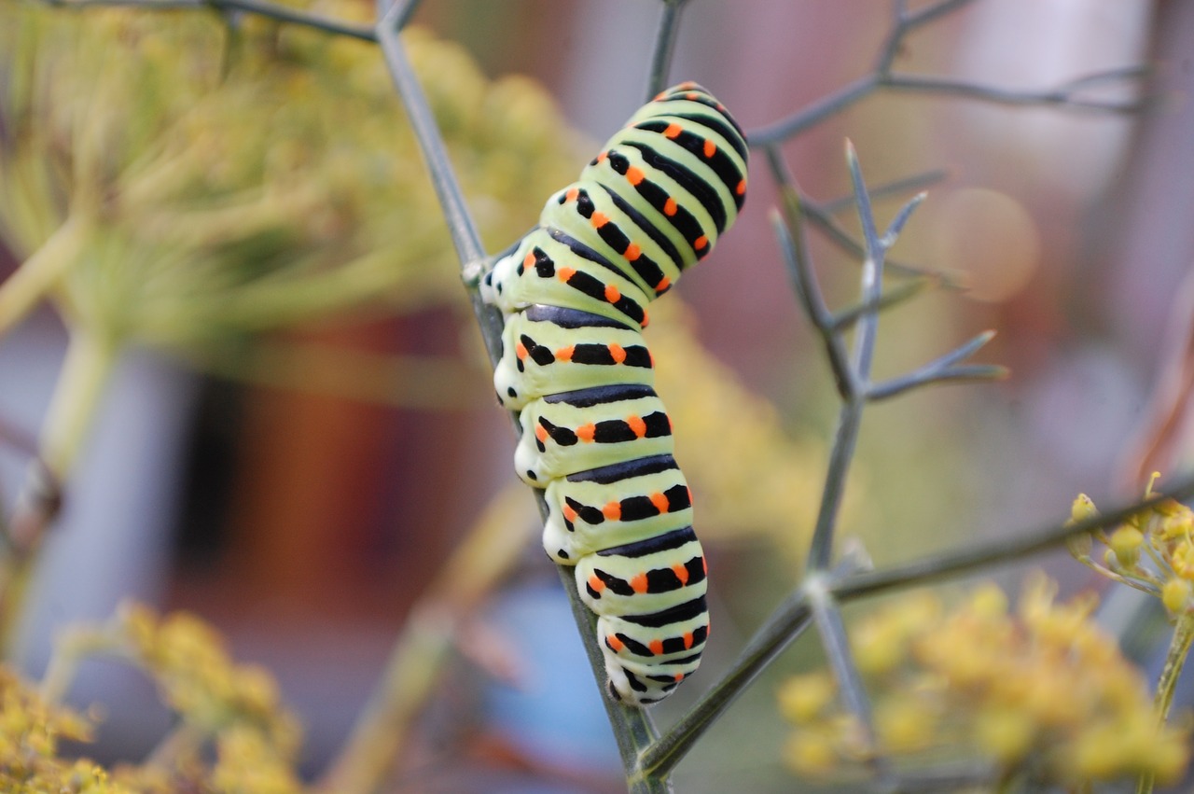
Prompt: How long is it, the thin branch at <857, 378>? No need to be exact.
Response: 27 mm

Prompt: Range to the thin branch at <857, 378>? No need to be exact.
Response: 98 mm

